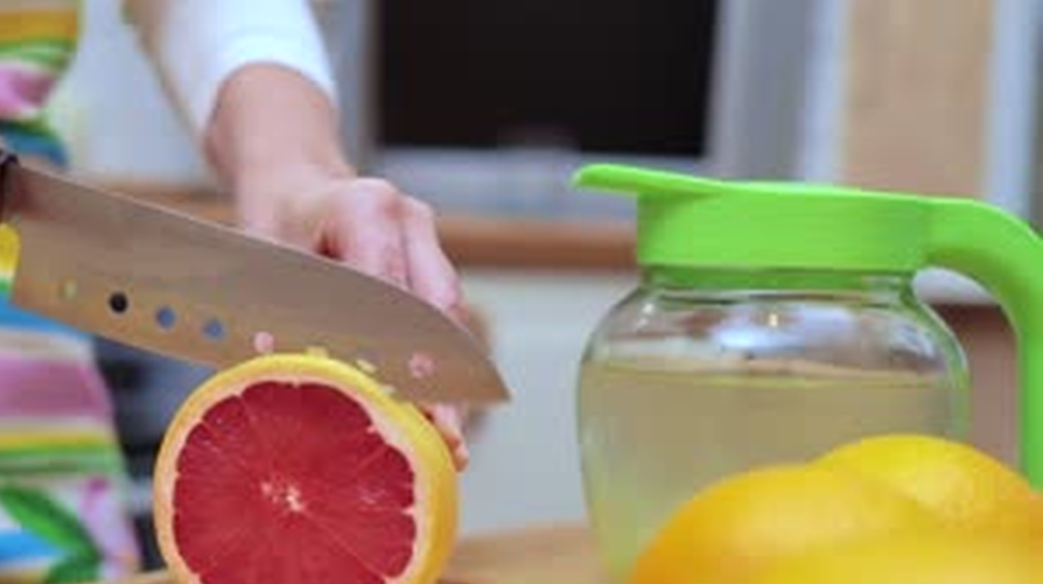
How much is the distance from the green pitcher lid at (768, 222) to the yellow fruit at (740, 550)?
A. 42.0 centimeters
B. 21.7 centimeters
B
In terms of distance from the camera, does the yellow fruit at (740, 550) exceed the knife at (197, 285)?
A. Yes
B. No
B
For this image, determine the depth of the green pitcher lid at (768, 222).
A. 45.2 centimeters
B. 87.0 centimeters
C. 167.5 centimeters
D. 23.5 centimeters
B
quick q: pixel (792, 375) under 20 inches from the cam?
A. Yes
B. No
B
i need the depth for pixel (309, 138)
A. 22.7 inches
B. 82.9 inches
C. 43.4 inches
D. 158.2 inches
C
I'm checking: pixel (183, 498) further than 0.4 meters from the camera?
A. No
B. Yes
B
